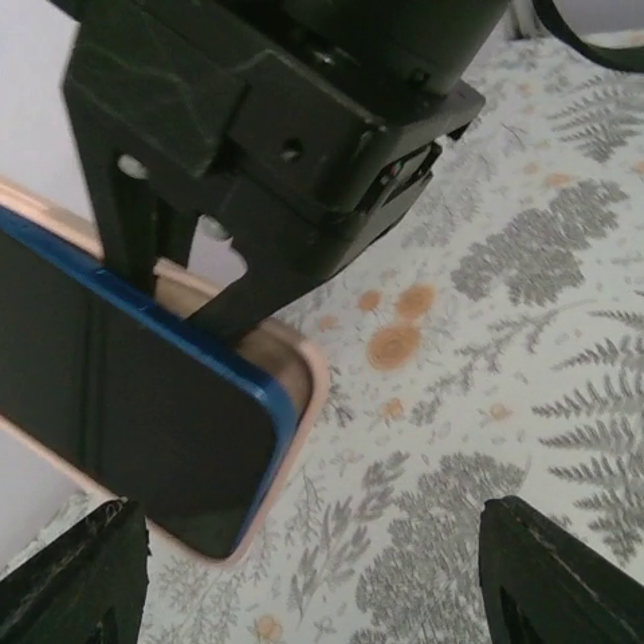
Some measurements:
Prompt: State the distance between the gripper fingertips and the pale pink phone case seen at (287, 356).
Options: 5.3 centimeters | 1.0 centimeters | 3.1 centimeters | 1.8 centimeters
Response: 5.3 centimeters

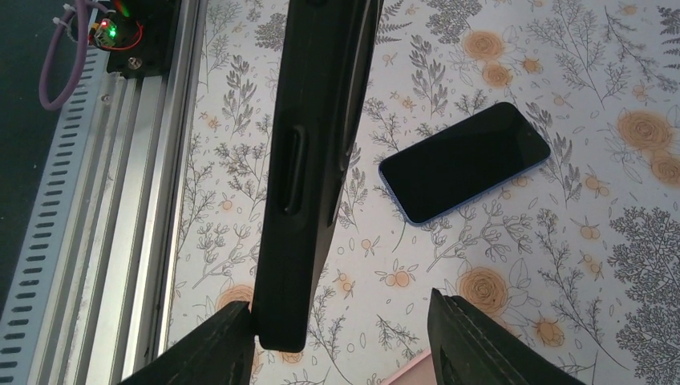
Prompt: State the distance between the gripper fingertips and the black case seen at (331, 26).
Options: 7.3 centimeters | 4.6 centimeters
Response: 7.3 centimeters

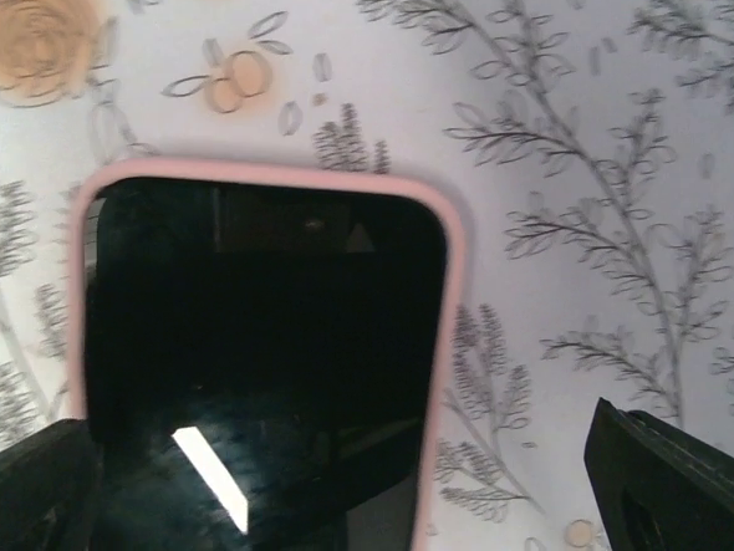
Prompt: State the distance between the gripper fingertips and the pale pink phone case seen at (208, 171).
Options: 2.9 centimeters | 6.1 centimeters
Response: 6.1 centimeters

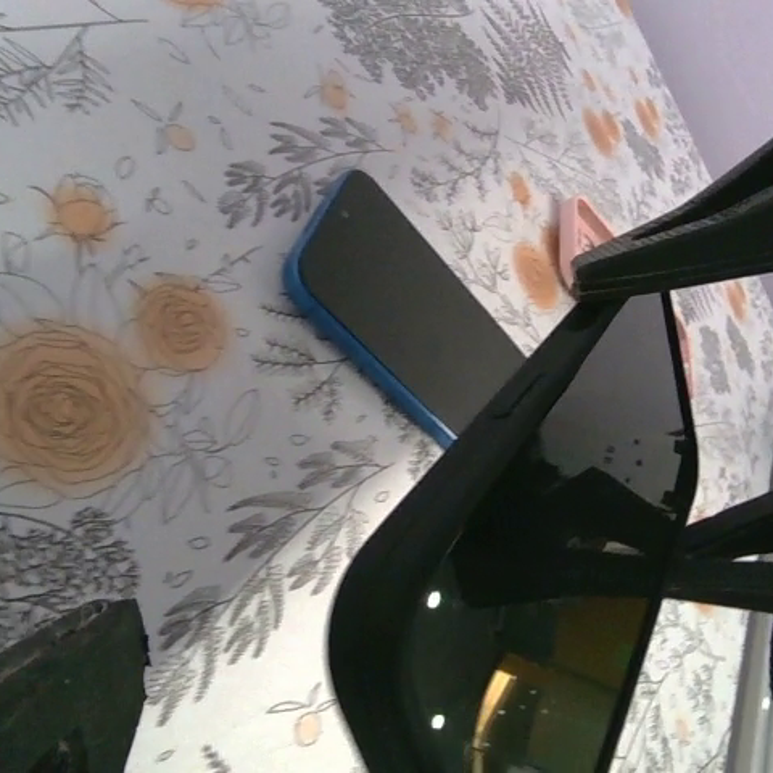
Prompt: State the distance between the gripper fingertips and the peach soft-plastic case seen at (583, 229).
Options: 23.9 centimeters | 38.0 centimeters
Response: 38.0 centimeters

